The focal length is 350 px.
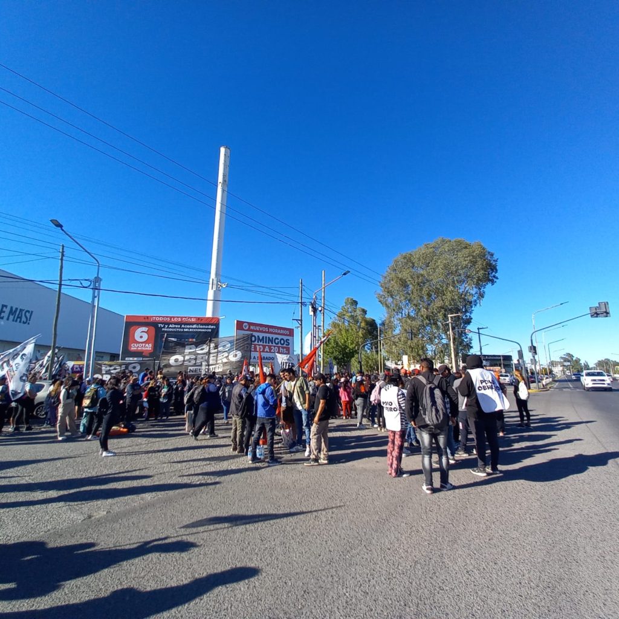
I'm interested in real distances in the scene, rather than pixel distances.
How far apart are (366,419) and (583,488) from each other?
8.85 meters

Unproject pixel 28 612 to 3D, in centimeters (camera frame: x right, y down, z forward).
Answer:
(-214, 230, 269)

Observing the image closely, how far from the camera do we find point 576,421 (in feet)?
39.5

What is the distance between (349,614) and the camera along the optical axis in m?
2.65

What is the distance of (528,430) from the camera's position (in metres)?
10.3

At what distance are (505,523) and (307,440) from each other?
14.0 feet

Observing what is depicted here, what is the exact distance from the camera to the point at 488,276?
36.7 metres

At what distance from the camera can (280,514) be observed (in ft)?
14.8

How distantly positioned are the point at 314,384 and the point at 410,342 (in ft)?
96.9

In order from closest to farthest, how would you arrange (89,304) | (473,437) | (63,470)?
(63,470), (473,437), (89,304)

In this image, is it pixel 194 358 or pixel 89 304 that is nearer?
pixel 194 358

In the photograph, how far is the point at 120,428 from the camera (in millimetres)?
10484

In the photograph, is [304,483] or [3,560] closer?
[3,560]

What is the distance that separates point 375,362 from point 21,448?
197 ft

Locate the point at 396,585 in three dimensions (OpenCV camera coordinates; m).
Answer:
(0.73, 2.32, 2.98)

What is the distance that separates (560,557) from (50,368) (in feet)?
60.2

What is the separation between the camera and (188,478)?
614 centimetres

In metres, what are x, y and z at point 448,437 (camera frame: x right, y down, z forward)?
(2.56, 2.36, 6.54)

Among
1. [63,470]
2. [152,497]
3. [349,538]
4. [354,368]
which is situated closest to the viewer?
[349,538]

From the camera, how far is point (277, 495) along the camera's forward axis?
17.1 ft

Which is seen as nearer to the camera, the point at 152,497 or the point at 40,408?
the point at 152,497

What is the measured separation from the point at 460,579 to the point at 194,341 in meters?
25.9

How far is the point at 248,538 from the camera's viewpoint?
12.6 ft
